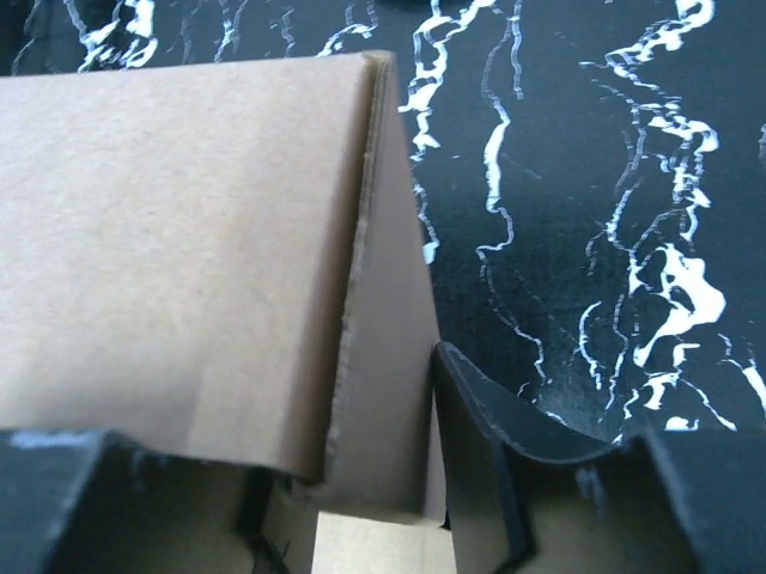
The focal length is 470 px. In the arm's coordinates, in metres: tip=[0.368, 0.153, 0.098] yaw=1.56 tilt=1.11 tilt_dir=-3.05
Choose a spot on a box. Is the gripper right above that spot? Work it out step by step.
Box: at (217, 298)
Going straight down, the gripper lands at: (382, 353)
Error right in the image ≈ -0.005 m
Error up in the image ≈ 0.000 m
Image right, in the arm's axes = (cos(yaw), sin(yaw)) = (cos(1.56), sin(1.56)) = (0.011, 1.000)
Image up, in the arm's axes = (-sin(yaw), cos(yaw)) = (-1.000, 0.011)
Move = error right * image right + error up * image up = -0.005 * (0.011, 1.000) + 0.000 * (-1.000, 0.011) = (0.000, -0.005) m
Target = tip + move = (0.368, 0.153) + (0.000, -0.005) = (0.368, 0.148) m
Length of the move = sqrt(0.000^2 + (-0.005)^2) = 0.005 m
Lined up (within 0.02 m)? 0.005 < 0.02, so yes
